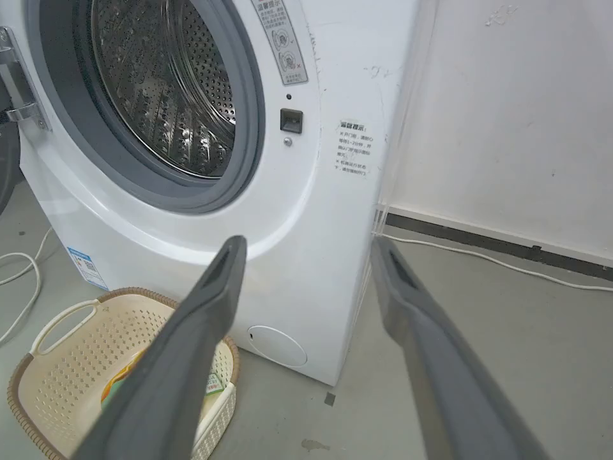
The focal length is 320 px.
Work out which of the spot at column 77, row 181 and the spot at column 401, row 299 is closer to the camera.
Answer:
The nearer one is the spot at column 401, row 299.
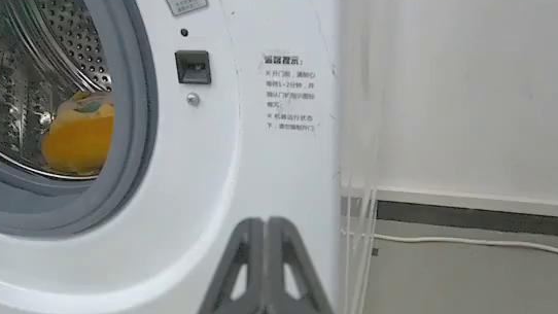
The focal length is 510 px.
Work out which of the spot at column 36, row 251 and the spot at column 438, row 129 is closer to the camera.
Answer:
The nearer one is the spot at column 36, row 251.
